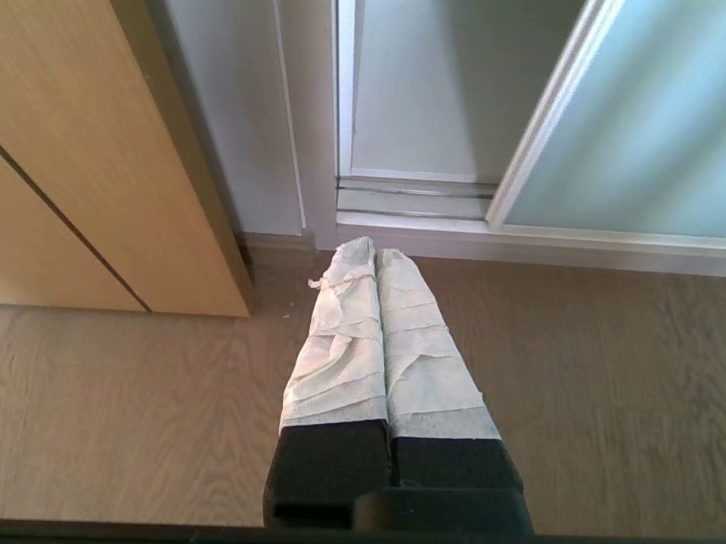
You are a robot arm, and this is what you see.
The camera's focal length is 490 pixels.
Question: Between the spot at column 622, row 415 and the spot at column 268, row 123, which is nearer the lens?
Answer: That's the spot at column 268, row 123.

Question: I need to know if the wooden floor at column 65, row 408 is closer than 2000 mm to the camera.
Answer: yep

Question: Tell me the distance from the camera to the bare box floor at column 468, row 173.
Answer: I can't find the bare box floor in this picture.

Question: Camera distance of the spot at column 531, row 452?
Answer: It's 686 mm away.

